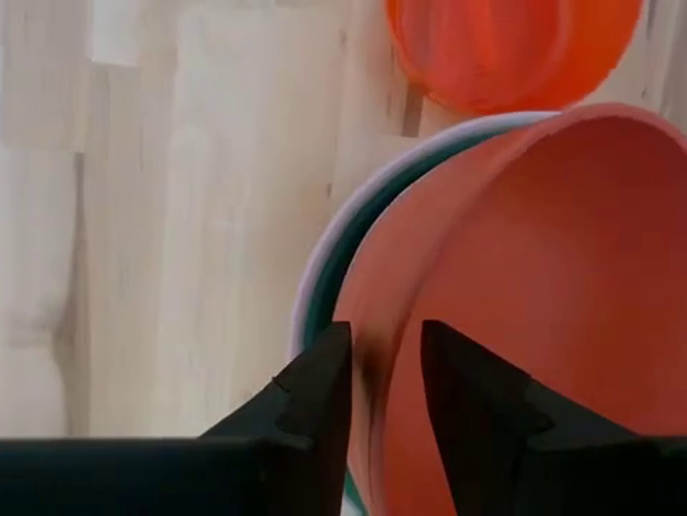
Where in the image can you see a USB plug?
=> no USB plug in view
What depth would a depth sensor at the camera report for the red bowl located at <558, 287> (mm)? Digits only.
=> 165
